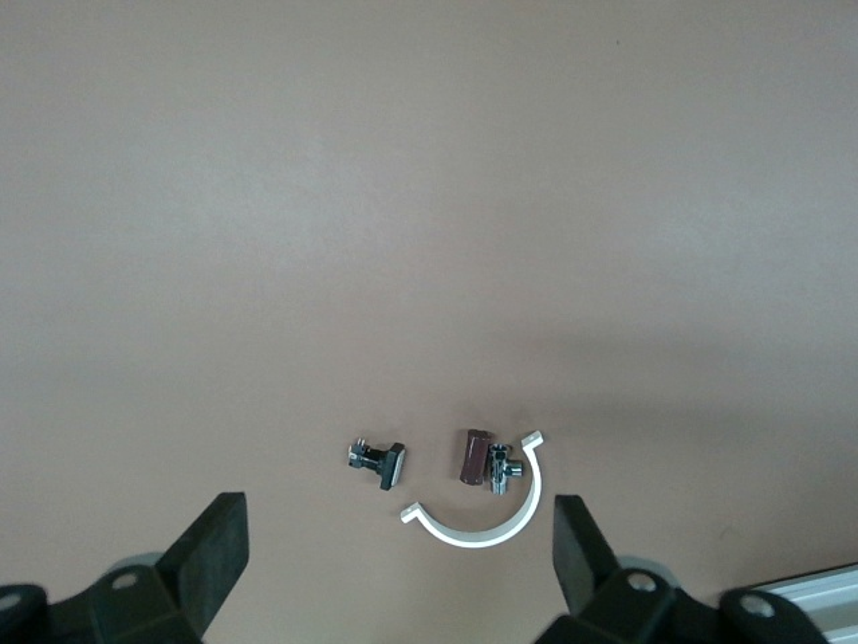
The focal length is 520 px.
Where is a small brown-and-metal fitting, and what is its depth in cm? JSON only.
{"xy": [481, 458], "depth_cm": 61.8}
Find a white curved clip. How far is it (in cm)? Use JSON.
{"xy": [499, 535], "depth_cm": 63.3}
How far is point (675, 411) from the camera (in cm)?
62.9
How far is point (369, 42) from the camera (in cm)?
58.2
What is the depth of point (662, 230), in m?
0.603
